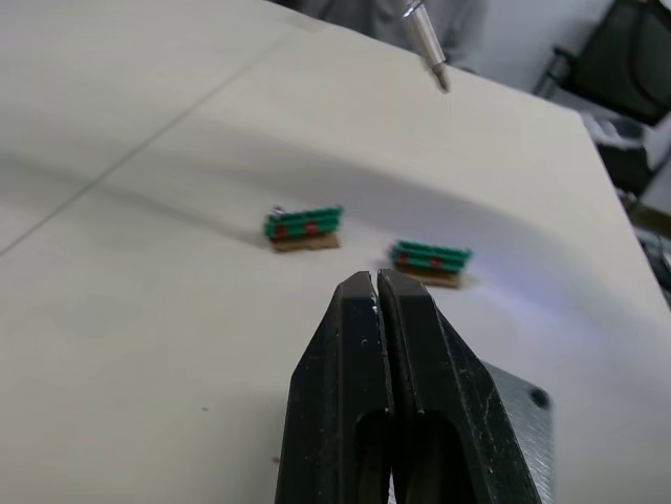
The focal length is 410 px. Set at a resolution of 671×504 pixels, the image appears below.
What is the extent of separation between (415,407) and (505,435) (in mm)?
13

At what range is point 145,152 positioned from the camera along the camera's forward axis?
260mm

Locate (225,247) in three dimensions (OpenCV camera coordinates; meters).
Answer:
(-0.058, -0.002, 0.217)

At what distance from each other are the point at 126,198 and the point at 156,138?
0.222 ft

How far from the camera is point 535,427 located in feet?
0.527

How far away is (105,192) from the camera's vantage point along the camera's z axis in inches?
8.88

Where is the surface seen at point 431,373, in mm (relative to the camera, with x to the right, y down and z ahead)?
(14, 18, 61)

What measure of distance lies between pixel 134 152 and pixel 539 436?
265mm

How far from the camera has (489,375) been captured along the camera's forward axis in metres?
0.063

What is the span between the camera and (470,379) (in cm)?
6.2

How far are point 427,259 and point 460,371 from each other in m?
0.170

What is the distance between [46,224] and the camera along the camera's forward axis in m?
0.200

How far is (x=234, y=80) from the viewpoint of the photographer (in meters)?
0.367

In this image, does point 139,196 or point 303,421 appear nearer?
point 303,421

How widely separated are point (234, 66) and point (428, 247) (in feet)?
0.917

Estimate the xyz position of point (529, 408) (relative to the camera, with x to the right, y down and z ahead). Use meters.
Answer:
(0.078, 0.063, 0.164)

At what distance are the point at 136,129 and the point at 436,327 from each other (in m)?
0.274

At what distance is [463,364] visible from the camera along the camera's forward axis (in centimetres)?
6.4

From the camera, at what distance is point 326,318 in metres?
0.076
